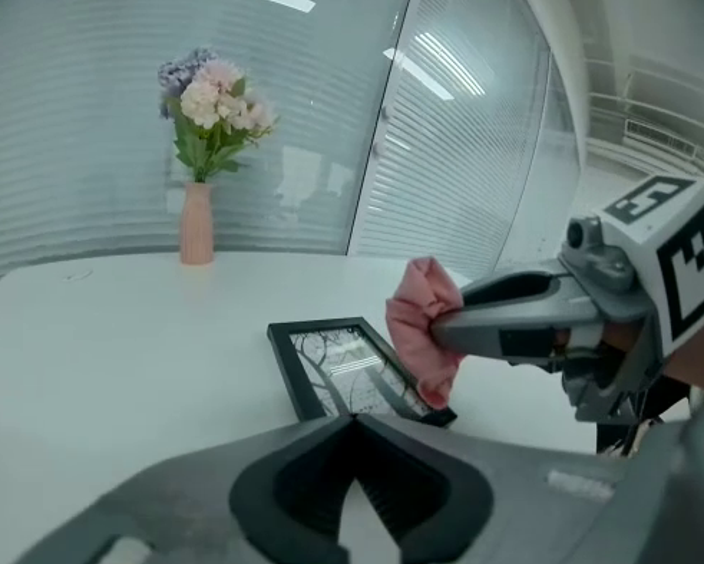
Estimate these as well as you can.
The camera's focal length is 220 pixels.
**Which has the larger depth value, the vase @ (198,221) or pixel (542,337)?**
The vase @ (198,221)

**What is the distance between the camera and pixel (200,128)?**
7.8 inches

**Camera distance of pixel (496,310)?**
4.5 inches

